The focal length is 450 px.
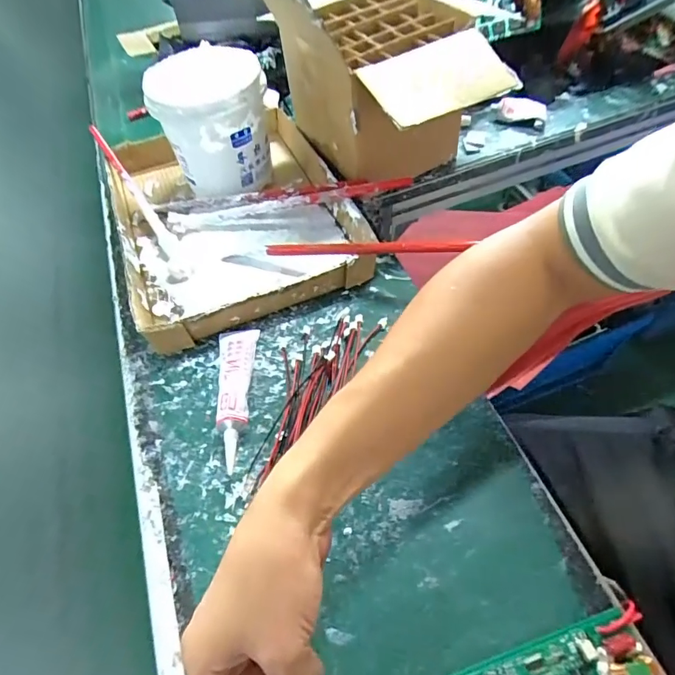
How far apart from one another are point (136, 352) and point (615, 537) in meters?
0.539

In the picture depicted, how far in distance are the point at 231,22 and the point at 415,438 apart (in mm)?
727

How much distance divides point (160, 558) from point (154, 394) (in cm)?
13.7

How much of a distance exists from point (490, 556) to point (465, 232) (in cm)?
88.8

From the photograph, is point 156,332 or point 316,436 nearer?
point 316,436

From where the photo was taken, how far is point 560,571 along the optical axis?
297 millimetres

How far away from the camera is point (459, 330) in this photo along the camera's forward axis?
28.0cm

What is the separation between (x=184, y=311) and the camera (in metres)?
0.447

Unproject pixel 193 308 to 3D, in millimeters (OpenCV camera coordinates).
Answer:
(-145, -29, 451)

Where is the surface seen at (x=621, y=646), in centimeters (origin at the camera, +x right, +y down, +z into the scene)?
(16.7, 18.2, 26.0)

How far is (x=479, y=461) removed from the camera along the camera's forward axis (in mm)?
342

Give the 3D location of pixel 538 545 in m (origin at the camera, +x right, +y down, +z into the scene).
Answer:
(0.139, 0.144, 0.306)

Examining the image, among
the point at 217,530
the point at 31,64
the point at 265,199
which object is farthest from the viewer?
the point at 31,64

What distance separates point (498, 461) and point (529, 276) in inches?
5.74

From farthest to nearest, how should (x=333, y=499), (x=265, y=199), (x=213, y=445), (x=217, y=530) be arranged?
(x=265, y=199) > (x=213, y=445) > (x=217, y=530) > (x=333, y=499)

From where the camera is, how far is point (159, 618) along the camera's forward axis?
301 mm

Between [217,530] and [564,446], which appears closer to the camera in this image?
[217,530]

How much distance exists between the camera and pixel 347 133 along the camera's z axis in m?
0.466

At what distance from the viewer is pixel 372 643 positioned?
27.9 cm

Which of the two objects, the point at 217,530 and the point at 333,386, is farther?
the point at 333,386

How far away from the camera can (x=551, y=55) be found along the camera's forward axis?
0.602m

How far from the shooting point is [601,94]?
573 millimetres

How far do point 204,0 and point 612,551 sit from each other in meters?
0.916
